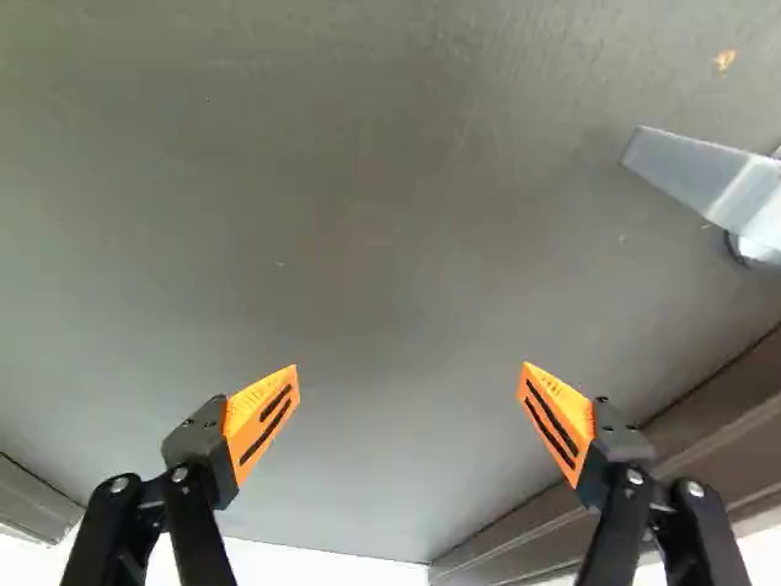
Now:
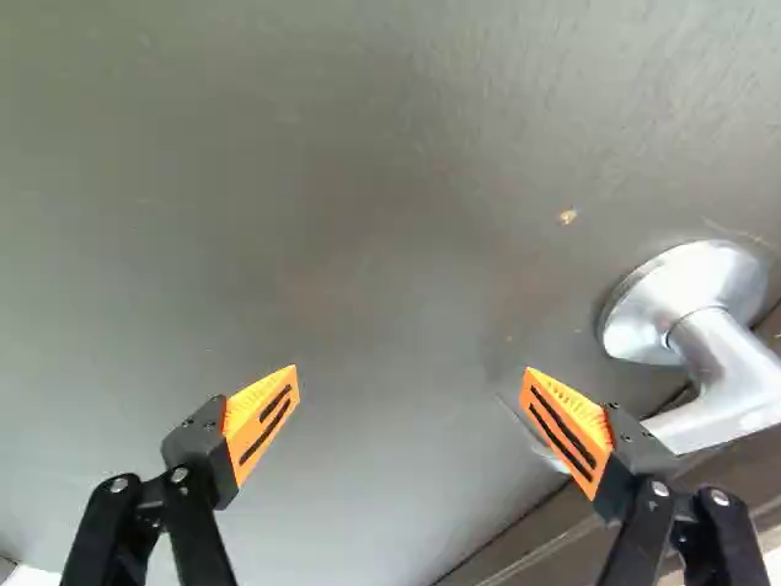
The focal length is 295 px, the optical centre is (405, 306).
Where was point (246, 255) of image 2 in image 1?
[333, 131]
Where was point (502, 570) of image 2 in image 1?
[562, 514]
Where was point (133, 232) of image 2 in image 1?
[211, 107]
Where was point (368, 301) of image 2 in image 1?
[464, 188]
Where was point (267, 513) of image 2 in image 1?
[328, 449]
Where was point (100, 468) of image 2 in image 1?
[170, 400]
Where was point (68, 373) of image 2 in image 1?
[140, 293]
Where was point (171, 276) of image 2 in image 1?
[250, 165]
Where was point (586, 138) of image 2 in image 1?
out of view
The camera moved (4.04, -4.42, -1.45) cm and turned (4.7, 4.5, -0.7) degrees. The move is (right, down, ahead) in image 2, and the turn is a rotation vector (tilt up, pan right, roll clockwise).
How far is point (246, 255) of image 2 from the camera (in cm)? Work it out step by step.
Same point in image 1: (333, 131)
Lens distortion: small
Corrected for the turn = (333, 131) rotated by (-4.7, -4.5, 0.7) degrees = (314, 158)
Parallax in y = 158 − 255 = -97 px
Pixels from centre = 158 − 306 = -148 px
Depth = (focal length × move down − pixels from centre × move ahead) ÷ parallax = (295 × (-4.42) − (-148) × (-1.45)) ÷ (-97) = (-1303.9 − 214.6) ÷ (-97) = -1518.5 ÷ (-97) = 15.7 cm
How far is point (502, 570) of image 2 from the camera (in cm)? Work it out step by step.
Same point in image 1: (562, 514)
Lens distortion: small
Corrected for the turn = (562, 514) rotated by (-4.7, -4.5, 0.7) degrees = (539, 545)
Parallax in x = 539 − 502 = 37 px
Pixels from centre = 539 − 405 = 134 px
Depth = (focal length × move right − pixels from centre × move ahead) ÷ parallax = (295 × 4.04 − 134 × (-1.45)) ÷ 37 = (1191.8 − (-194.3)) ÷ 37 = 1386.1 ÷ 37 = 37.5 cm
